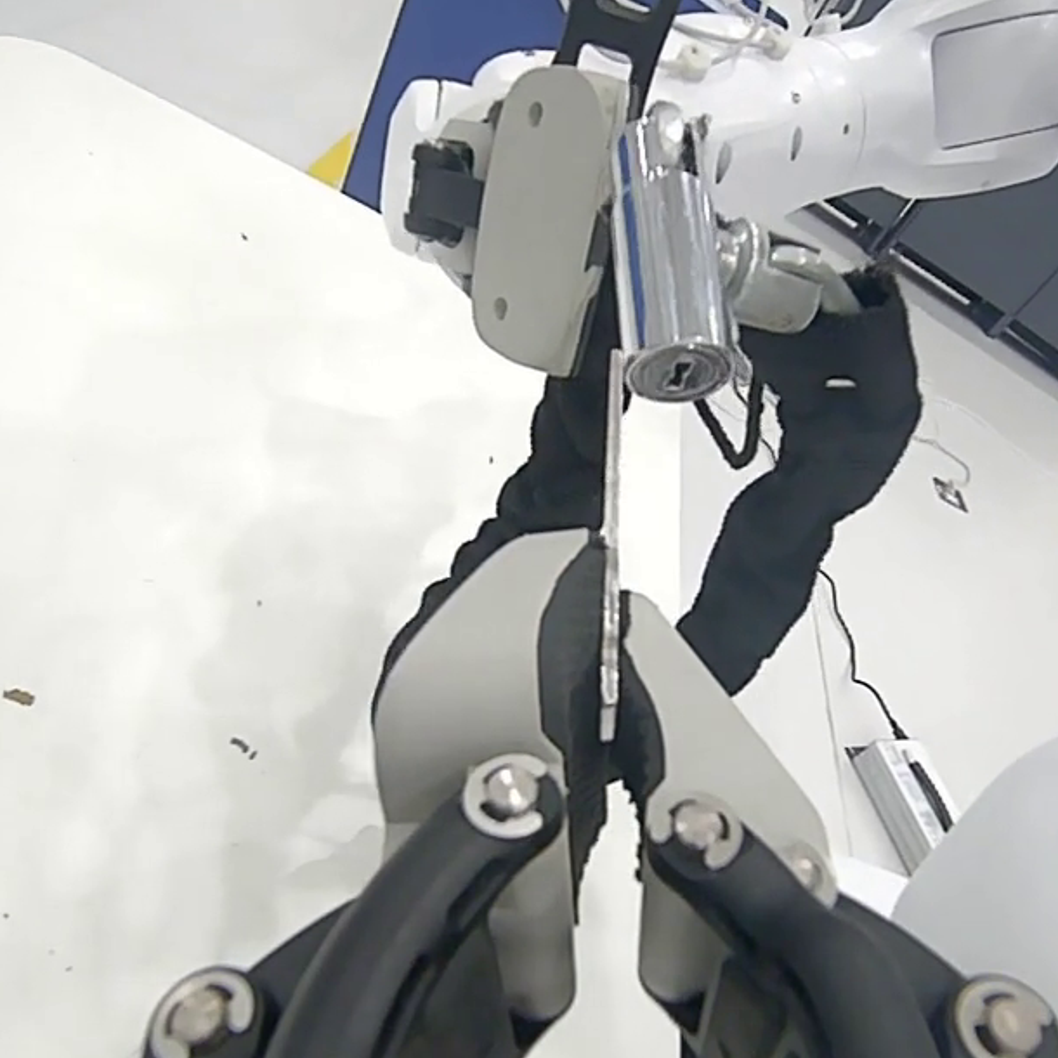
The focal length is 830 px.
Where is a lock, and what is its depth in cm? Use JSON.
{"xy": [668, 250], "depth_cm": 13.4}
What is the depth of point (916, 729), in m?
1.745
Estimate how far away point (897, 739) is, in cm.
165.3
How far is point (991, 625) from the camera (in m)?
2.222
